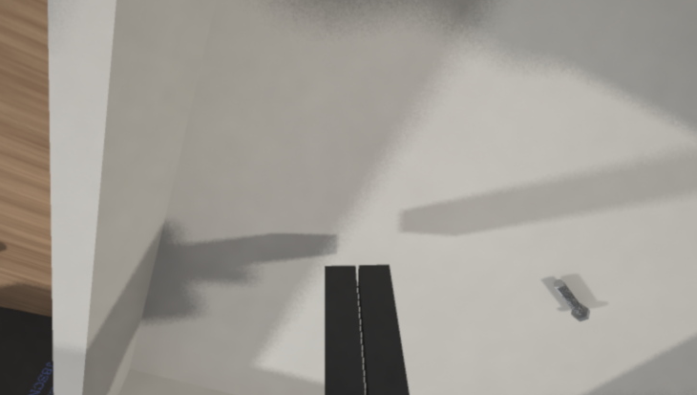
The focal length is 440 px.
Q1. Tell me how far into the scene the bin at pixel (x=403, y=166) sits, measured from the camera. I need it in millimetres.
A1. 144 millimetres

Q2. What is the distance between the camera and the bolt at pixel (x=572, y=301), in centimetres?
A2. 17.9 centimetres

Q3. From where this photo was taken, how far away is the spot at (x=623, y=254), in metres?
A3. 0.167 metres

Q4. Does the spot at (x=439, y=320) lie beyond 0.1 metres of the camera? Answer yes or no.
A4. yes

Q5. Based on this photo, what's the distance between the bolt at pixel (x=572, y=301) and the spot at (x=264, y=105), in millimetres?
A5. 143 millimetres

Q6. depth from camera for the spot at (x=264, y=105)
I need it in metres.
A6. 0.131 metres

